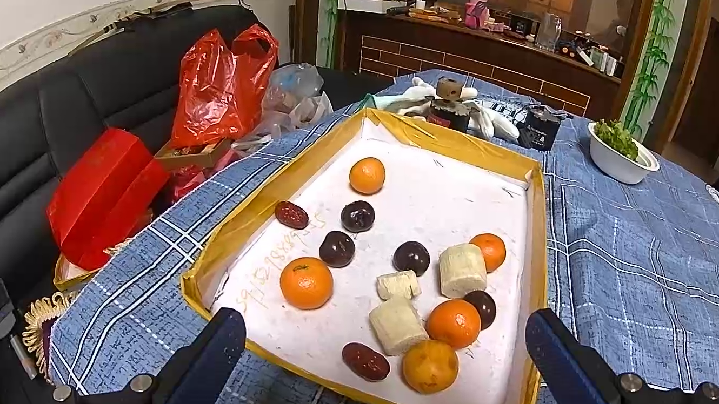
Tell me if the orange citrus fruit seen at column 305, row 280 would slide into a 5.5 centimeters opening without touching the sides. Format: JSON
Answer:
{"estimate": true}
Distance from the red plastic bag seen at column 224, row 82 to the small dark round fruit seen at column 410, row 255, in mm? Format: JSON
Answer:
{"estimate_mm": 748}
